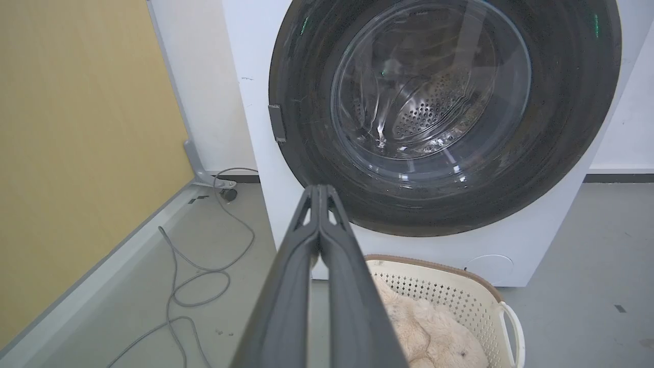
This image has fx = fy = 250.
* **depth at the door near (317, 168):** 453 millimetres
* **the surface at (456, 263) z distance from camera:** 569 millimetres
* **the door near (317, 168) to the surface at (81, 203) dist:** 702 millimetres
